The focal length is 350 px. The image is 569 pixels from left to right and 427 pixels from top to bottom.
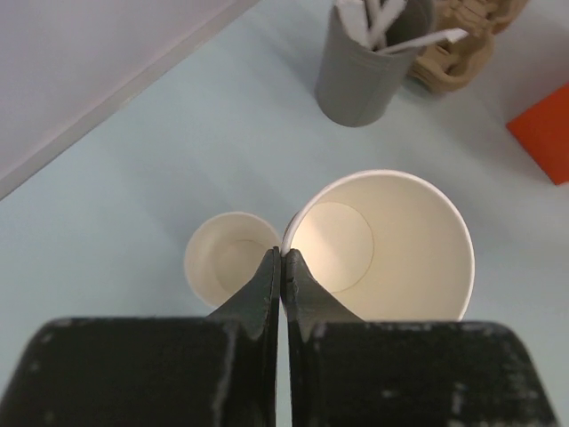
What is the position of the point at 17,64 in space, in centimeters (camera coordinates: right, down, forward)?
(-29.0, -16.2, 36.9)

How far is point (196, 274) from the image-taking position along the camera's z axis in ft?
1.04

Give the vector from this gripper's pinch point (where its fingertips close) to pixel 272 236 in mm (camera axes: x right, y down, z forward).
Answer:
(-12, 1, 178)

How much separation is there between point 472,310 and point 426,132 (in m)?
0.24

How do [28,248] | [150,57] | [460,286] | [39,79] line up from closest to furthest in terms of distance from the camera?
[460,286] → [39,79] → [28,248] → [150,57]

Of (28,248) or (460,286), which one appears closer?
(460,286)

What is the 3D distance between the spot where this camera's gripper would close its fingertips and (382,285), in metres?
0.08

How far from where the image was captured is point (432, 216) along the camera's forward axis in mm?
166

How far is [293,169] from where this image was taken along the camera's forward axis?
467 mm

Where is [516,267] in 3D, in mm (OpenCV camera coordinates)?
(298, 67, 450)

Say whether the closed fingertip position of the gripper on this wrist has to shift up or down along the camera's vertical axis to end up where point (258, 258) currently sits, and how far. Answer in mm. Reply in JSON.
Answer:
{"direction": "down", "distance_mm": 29}

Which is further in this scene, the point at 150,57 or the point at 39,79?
the point at 150,57

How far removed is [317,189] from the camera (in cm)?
46.2

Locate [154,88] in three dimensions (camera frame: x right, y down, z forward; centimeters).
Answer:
(-18.8, -18.0, 48.6)

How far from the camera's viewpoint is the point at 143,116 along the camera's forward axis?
478 millimetres

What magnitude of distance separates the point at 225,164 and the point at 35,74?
0.23 m

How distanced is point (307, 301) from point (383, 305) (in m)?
0.12

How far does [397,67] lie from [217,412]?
1.267ft

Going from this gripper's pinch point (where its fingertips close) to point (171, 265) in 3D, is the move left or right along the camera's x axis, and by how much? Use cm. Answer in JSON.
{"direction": "left", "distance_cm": 14.6}

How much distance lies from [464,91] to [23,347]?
0.67 meters

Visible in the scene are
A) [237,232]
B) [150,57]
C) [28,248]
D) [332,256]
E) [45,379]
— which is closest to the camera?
[45,379]

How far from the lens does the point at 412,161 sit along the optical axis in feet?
1.55

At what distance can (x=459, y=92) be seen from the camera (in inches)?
19.51

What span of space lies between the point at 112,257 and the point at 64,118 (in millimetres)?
203

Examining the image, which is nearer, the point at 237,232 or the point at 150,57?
the point at 237,232

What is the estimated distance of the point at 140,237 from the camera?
44.4 cm

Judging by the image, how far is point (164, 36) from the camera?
48.1 centimetres
